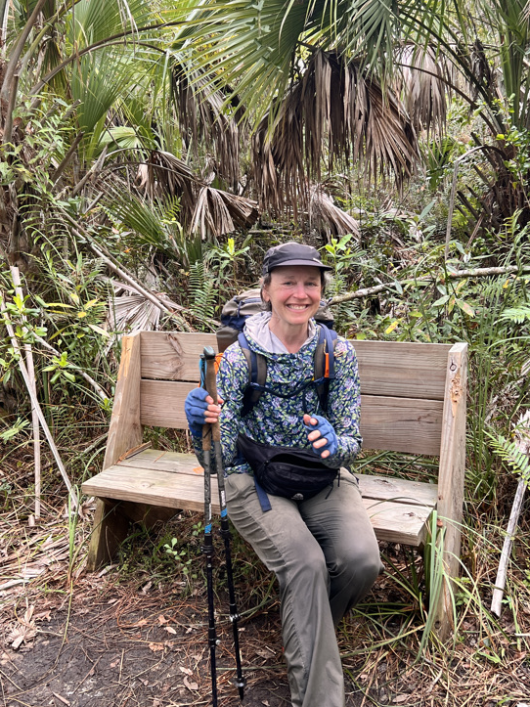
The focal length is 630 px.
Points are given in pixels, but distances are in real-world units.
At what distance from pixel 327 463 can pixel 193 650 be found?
3.49 ft

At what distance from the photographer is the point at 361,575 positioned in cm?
236

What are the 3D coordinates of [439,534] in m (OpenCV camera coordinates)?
(0.71, 0.74, 2.62)

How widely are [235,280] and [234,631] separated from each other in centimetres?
328

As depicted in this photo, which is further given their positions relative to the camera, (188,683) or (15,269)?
(15,269)

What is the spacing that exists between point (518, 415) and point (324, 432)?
1359 mm

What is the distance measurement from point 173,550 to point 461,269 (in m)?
2.31

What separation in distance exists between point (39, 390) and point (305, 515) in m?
2.30

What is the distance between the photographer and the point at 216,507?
9.51 ft

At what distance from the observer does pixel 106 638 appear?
2882 millimetres

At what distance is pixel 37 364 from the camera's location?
13.4 feet

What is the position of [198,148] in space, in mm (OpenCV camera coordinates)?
(-576, -1797, 5483)

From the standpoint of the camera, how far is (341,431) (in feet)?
8.47

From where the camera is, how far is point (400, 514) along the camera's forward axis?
8.62 ft

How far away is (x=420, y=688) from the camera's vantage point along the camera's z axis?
247 cm

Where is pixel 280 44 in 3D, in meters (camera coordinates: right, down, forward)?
(0.10, -2.00, 4.03)

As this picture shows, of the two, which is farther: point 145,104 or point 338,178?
point 338,178

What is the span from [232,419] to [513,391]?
161 cm

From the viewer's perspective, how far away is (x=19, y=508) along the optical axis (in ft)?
12.3

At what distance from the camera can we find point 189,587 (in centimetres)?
312

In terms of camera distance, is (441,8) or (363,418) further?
(441,8)

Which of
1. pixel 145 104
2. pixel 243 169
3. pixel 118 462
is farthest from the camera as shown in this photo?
pixel 243 169

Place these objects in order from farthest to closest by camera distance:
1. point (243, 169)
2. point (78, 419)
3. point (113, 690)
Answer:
point (243, 169)
point (78, 419)
point (113, 690)
